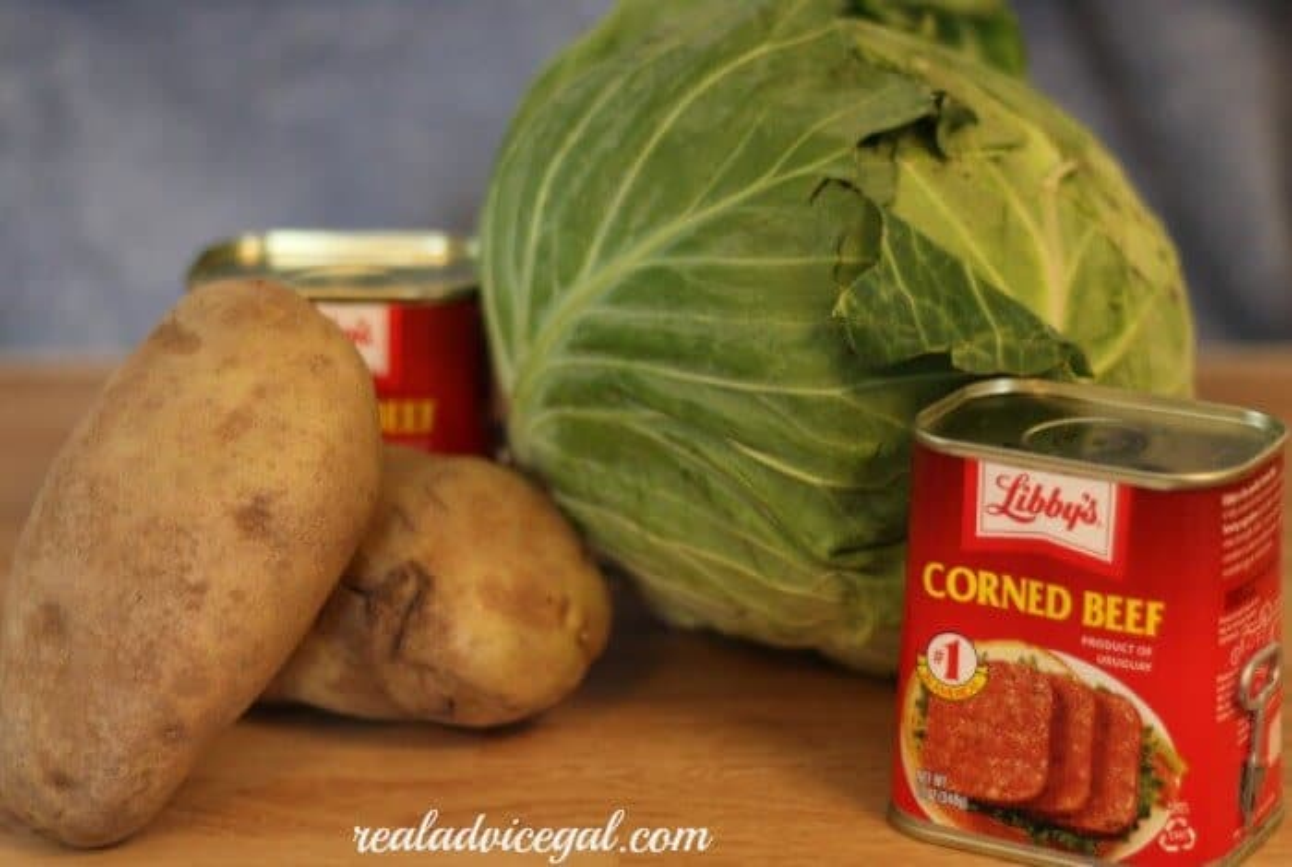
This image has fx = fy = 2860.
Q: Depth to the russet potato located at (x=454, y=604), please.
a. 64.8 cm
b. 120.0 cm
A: a
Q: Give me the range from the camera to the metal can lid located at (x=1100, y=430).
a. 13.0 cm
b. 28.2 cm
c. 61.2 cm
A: c
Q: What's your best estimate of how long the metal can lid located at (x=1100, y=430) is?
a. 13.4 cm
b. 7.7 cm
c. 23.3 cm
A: b
